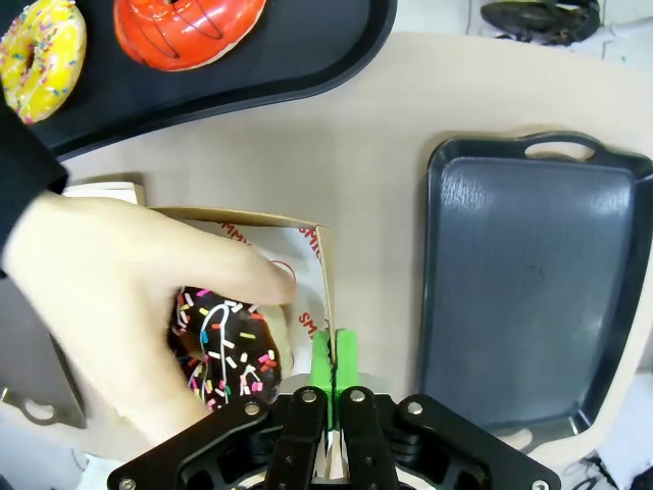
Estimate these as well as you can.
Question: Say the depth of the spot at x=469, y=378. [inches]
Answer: 15.8 in

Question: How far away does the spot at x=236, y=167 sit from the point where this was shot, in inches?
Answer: 13.5 in

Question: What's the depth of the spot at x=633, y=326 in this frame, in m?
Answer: 0.379 m

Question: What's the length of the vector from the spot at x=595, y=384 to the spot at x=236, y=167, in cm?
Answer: 53.4 cm

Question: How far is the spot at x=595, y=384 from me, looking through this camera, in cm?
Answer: 39.7 cm

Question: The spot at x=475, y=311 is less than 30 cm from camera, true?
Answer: no

